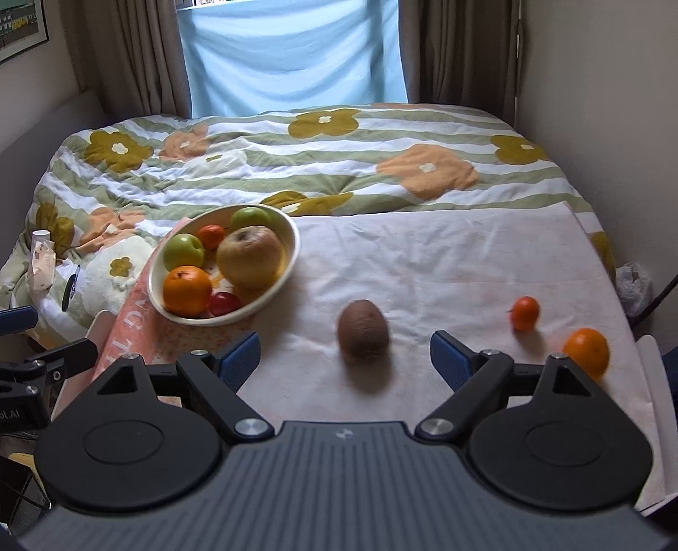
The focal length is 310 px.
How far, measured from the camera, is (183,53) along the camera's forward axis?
49.56 inches

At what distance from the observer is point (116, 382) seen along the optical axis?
6.9 cm

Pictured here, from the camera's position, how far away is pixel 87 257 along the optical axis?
737 millimetres

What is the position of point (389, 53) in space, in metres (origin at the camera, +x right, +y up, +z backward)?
(0.243, 1.059, -1.353)

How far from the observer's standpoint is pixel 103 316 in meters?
0.311

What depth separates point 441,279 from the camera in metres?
0.358

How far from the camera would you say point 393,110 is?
1141 millimetres

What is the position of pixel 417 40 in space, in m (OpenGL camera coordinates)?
(0.346, 1.018, -1.171)

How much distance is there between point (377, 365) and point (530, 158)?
93.1 centimetres

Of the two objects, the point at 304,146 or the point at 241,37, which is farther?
the point at 241,37

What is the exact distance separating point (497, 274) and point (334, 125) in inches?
36.50

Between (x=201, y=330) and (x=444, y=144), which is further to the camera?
(x=444, y=144)

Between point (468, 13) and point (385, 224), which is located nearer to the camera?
point (385, 224)

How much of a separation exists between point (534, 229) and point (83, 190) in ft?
4.420

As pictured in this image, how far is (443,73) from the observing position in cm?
126.9

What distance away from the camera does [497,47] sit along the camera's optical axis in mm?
1111

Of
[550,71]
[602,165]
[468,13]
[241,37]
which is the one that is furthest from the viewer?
[241,37]

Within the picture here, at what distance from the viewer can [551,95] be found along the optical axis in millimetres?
941

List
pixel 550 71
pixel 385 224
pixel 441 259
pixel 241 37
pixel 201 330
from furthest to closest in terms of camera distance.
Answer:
pixel 241 37, pixel 550 71, pixel 385 224, pixel 441 259, pixel 201 330

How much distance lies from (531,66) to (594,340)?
1.371 m

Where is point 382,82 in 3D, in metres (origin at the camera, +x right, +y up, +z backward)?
(0.209, 0.932, -1.466)

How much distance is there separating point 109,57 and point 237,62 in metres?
0.725

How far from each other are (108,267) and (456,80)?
62.94 inches
